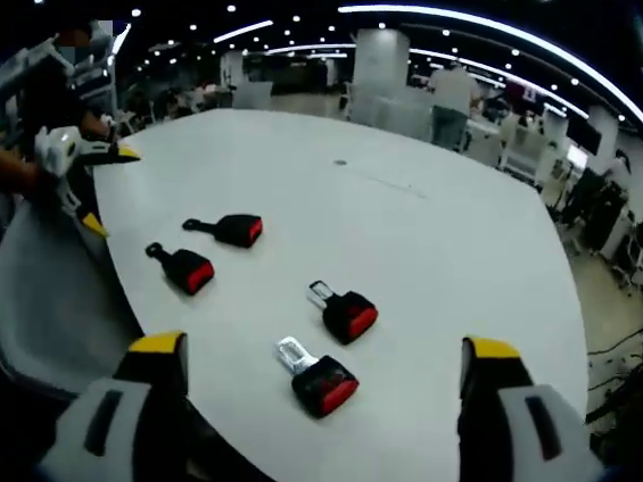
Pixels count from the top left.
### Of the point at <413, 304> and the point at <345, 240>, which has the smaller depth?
The point at <413, 304>.

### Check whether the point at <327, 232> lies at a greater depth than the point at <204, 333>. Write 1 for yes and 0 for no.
1

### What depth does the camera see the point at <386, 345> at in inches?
Around 8.9 inches.

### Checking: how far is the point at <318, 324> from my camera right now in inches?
Around 9.6 inches.

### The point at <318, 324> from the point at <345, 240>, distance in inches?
Around 5.5 inches.

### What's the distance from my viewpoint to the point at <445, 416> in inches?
Around 6.3 inches.

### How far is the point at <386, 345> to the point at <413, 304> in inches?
Around 2.6 inches.

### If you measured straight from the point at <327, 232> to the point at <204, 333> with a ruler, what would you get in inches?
Around 8.7 inches.

